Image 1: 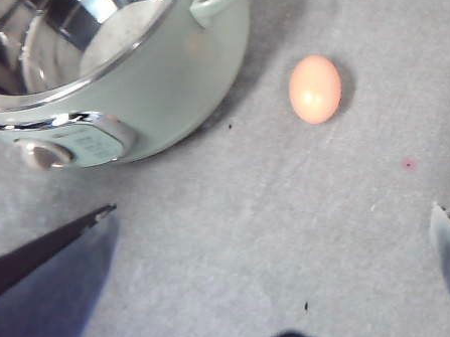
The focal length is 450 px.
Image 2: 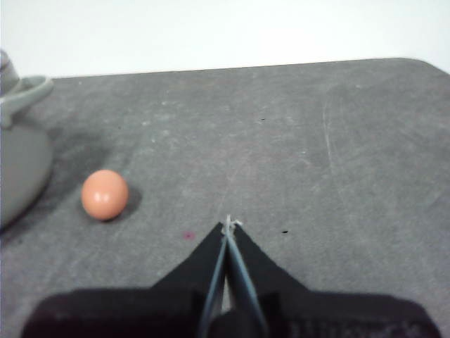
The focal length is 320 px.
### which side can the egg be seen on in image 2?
Left.

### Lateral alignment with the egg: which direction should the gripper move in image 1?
Right.

